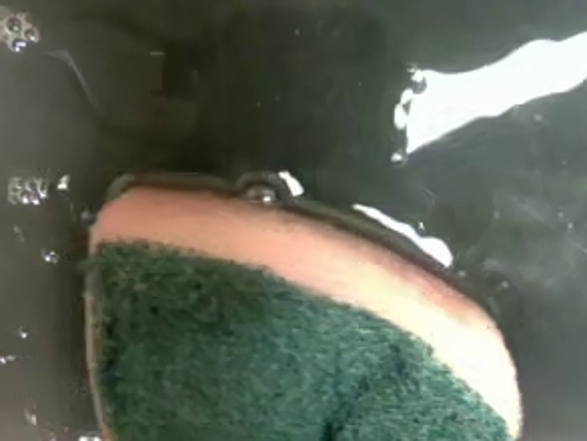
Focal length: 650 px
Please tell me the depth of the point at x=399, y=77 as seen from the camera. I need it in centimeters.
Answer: Roughly 9 centimeters from the viewpoint.
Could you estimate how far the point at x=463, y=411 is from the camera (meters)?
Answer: 0.09 meters or so.
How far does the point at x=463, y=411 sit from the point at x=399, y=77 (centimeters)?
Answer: approx 5 centimeters
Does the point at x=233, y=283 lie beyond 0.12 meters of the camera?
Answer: Nope.
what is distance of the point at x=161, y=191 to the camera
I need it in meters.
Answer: Maybe 0.09 meters.
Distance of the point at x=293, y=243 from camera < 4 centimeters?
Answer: Nope.
